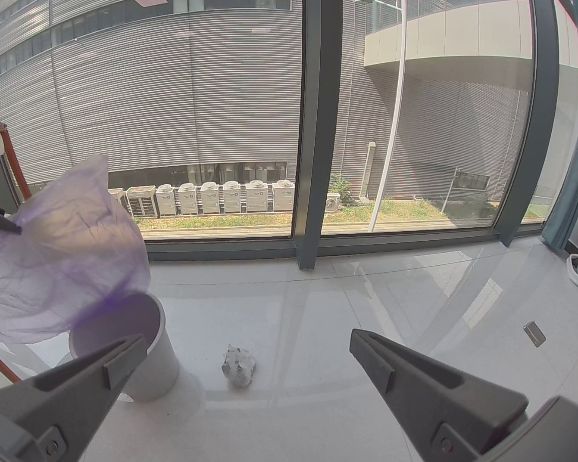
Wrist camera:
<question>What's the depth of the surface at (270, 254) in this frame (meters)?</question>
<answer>0.922m</answer>
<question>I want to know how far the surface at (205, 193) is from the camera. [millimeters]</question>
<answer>851mm</answer>
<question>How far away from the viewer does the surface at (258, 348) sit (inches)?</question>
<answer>23.4in</answer>
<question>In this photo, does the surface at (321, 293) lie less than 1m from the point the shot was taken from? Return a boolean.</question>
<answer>true</answer>
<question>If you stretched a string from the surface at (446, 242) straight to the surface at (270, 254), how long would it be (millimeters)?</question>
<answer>968mm</answer>
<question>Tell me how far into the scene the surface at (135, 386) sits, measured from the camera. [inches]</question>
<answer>14.0in</answer>
